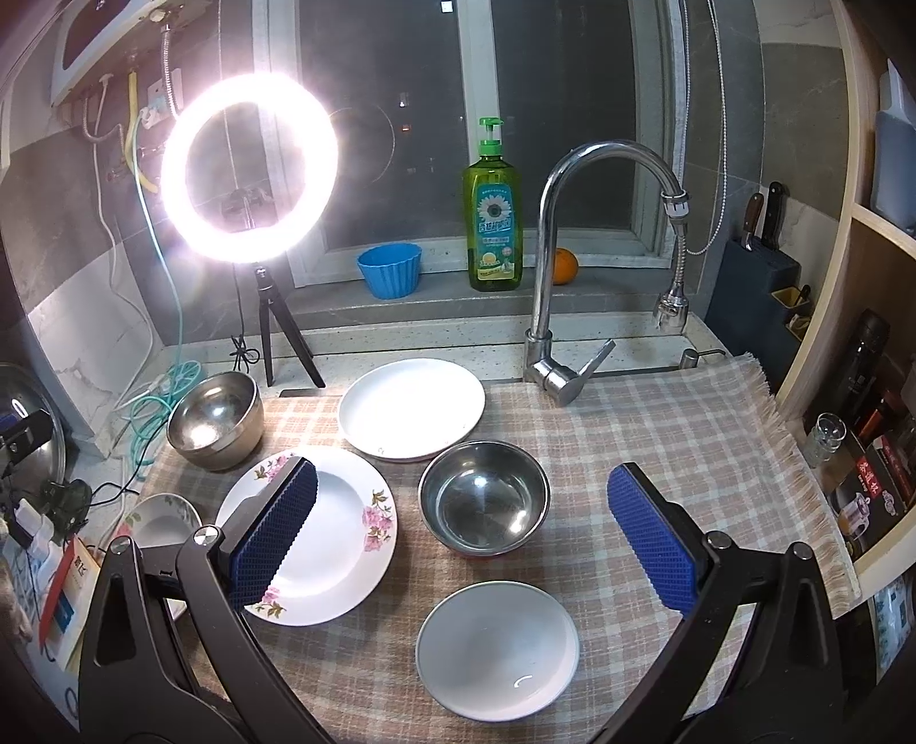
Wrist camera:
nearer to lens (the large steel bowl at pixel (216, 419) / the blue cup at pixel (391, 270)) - The large steel bowl
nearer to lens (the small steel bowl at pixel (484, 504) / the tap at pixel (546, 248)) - The small steel bowl
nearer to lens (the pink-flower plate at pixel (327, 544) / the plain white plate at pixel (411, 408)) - The pink-flower plate
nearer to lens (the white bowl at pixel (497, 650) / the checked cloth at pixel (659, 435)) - The white bowl
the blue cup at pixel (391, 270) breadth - 102 mm
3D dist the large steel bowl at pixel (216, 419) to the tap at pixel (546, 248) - 474 mm
